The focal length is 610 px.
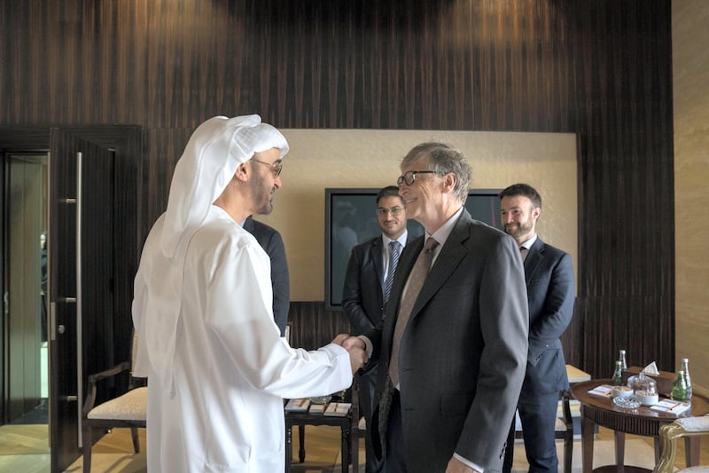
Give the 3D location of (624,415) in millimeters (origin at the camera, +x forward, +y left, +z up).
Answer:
(3176, -1414, -938)

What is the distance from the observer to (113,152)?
531 centimetres

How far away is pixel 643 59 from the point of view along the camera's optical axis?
5730 mm

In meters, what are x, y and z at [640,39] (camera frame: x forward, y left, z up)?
(5.73, -2.70, 1.86)

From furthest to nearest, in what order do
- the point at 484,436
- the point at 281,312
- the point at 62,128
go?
the point at 62,128, the point at 281,312, the point at 484,436

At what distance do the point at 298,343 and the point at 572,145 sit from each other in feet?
10.3

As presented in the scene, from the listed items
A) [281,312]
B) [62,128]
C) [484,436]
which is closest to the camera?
[484,436]

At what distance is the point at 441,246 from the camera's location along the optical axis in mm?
2123

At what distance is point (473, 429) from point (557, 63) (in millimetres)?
4649

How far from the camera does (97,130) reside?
17.8 feet

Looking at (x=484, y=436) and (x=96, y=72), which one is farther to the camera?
(x=96, y=72)

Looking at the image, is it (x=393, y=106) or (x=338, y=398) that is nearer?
(x=338, y=398)

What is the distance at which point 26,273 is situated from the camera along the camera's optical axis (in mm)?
5773

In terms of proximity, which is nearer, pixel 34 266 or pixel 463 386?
pixel 463 386

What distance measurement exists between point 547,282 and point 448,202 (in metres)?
1.49

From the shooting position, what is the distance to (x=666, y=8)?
5.77 metres

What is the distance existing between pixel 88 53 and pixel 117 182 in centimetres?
122

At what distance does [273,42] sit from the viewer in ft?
18.2

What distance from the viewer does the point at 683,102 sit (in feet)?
18.3

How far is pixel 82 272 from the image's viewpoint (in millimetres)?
4586

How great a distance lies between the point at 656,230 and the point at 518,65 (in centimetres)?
204

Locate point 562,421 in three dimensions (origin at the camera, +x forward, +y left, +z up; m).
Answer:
(3.72, -1.27, -1.14)

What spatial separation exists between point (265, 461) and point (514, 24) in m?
4.98
